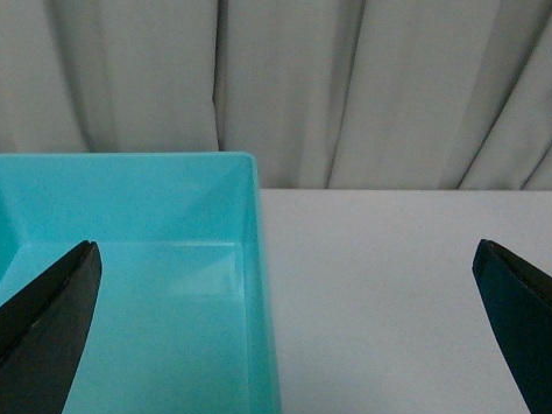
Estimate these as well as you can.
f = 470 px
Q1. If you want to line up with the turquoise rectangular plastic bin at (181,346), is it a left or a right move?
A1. left

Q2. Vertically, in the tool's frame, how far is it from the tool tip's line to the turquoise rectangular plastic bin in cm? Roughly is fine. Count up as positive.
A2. -25

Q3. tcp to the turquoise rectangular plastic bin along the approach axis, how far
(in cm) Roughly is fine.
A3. 16

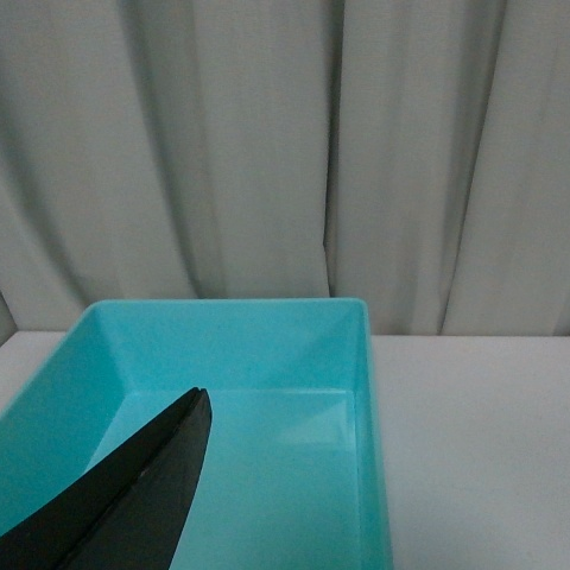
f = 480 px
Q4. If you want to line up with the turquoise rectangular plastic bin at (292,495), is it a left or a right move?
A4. left

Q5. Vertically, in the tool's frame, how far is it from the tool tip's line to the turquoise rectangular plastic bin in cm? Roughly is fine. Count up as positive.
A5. -25

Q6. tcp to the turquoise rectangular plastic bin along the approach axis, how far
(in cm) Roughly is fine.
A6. 16

